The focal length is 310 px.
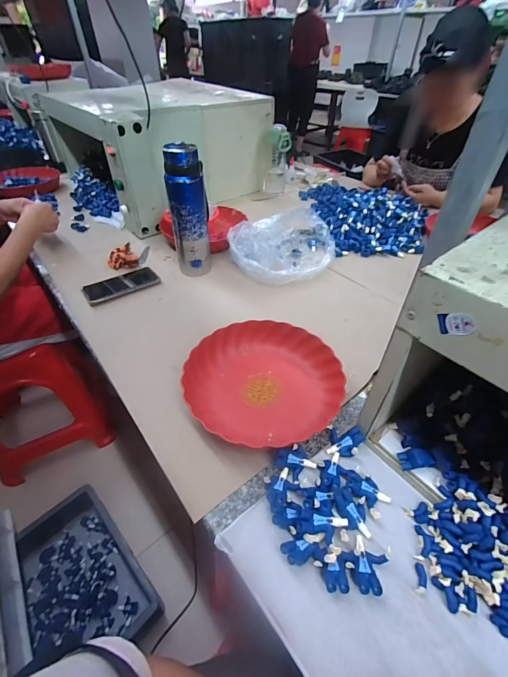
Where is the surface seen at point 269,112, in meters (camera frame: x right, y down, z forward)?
(0.050, -0.751, 1.040)

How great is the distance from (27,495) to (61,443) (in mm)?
214

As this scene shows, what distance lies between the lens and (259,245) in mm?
701

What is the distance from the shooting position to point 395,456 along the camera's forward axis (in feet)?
1.38

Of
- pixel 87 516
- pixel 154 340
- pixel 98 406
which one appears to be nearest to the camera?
pixel 154 340

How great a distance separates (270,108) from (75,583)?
5.138ft

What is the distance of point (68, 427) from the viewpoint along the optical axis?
115.9 cm

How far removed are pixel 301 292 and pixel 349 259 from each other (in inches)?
8.26

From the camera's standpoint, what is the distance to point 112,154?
0.79 meters

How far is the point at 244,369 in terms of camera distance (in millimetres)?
554

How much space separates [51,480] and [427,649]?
1291 mm

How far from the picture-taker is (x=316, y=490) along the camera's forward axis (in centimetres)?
39.1

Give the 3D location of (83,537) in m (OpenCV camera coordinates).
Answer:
(-0.542, 0.631, 0.996)

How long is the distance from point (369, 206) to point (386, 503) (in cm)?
78.4

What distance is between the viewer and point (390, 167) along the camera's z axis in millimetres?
1053

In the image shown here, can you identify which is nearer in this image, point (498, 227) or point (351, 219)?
point (498, 227)

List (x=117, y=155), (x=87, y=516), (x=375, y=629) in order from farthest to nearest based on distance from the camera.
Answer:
(x=87, y=516) > (x=117, y=155) > (x=375, y=629)

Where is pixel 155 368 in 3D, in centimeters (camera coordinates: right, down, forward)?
(-17.5, 5.3, 56.0)

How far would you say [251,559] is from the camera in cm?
35.4

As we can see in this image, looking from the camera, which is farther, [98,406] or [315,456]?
[98,406]

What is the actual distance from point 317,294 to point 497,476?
0.45 metres

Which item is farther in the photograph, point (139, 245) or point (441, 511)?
point (139, 245)

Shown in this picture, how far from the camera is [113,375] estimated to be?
542 millimetres
